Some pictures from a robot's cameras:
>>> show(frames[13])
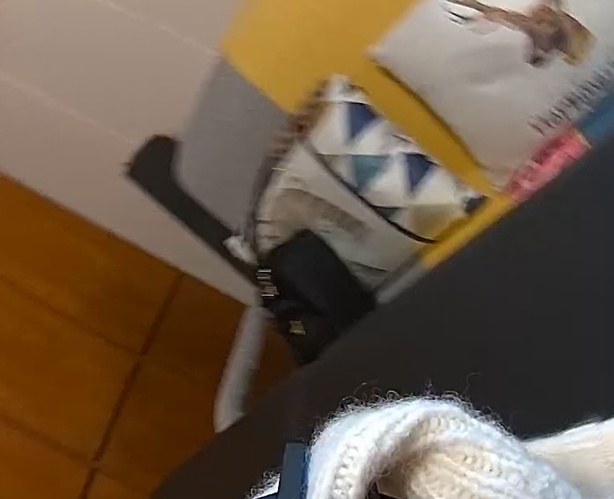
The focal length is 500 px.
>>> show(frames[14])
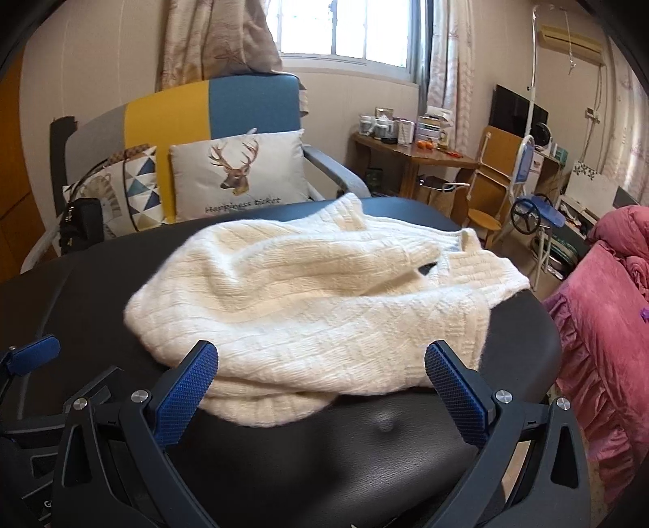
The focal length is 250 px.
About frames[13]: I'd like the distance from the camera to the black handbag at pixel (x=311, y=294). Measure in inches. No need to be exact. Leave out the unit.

35

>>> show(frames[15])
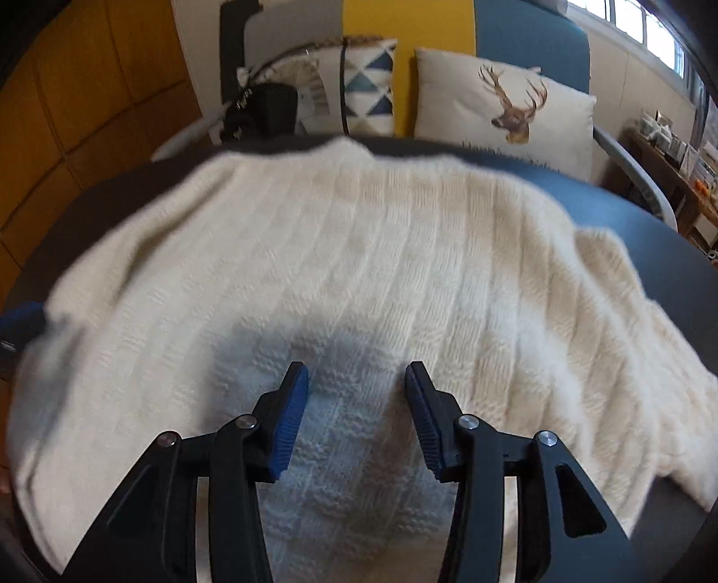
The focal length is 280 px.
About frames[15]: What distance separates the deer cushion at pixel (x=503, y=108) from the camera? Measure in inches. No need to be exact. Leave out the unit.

18

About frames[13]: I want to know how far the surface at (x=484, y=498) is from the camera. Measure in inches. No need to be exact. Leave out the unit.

4

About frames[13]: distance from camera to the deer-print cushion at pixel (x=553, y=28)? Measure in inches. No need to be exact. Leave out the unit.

22

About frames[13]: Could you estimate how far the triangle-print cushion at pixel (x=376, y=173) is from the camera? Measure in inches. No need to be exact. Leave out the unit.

33

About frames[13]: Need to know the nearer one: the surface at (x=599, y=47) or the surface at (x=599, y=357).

surface at (x=599, y=357)

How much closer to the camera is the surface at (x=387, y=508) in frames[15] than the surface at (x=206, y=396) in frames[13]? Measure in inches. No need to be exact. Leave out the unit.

57

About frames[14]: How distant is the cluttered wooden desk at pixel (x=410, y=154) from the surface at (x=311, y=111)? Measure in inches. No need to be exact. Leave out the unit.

23

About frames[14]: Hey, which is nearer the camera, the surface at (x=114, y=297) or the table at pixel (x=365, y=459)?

table at pixel (x=365, y=459)

